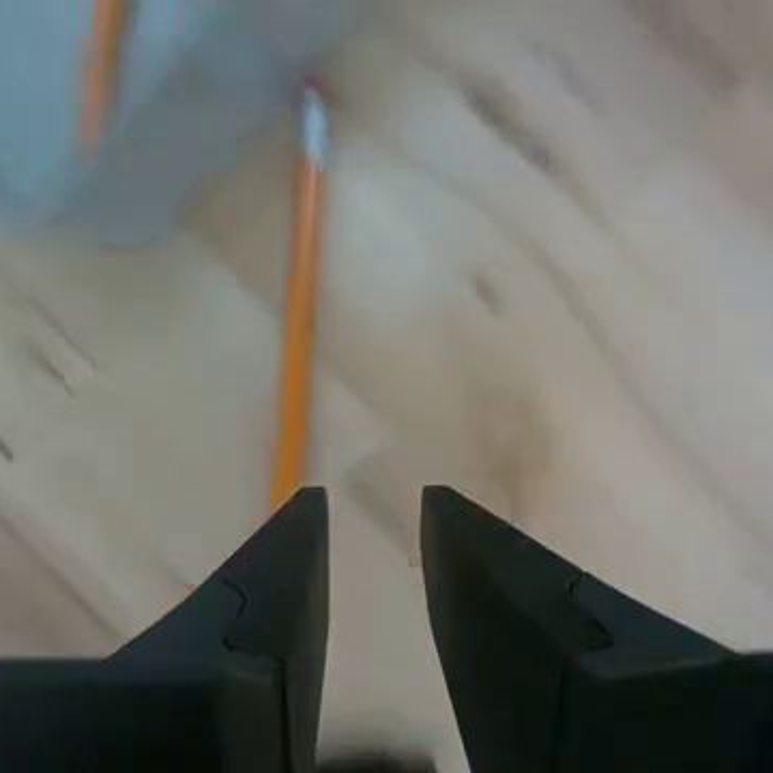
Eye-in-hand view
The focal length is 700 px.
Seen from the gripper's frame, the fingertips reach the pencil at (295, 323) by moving 1.4 centimetres left, 0.6 centimetres up and 8.9 centimetres forward.
